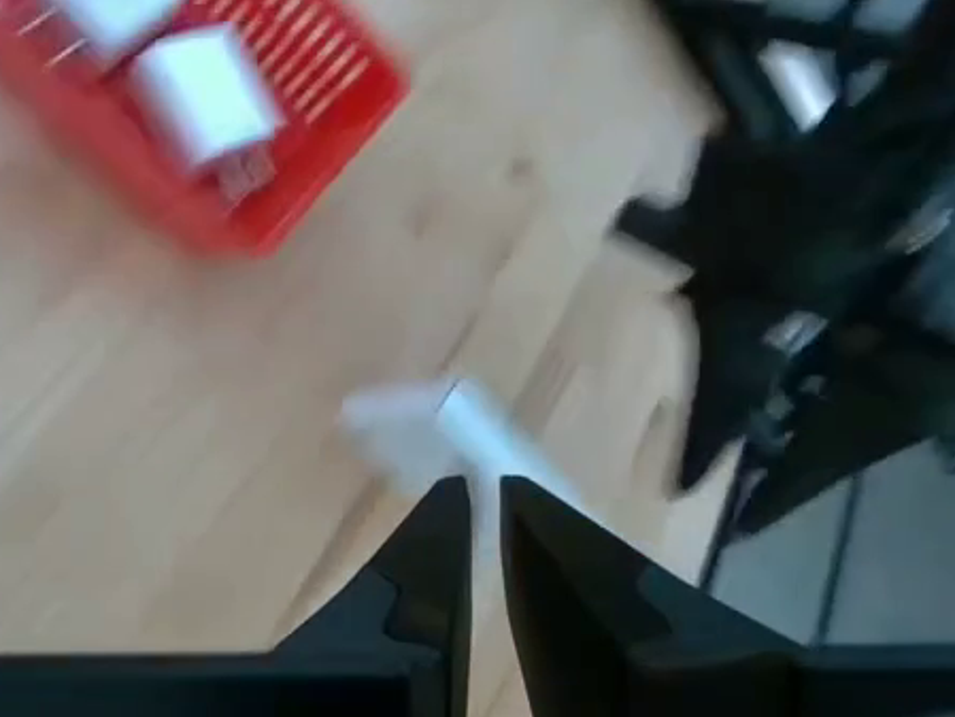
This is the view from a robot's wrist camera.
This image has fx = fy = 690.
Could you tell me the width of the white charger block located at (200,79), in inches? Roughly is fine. ~2 inches.
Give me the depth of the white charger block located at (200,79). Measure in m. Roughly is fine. ~0.26 metres.
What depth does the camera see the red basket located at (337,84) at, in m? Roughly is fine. ~0.29 metres.
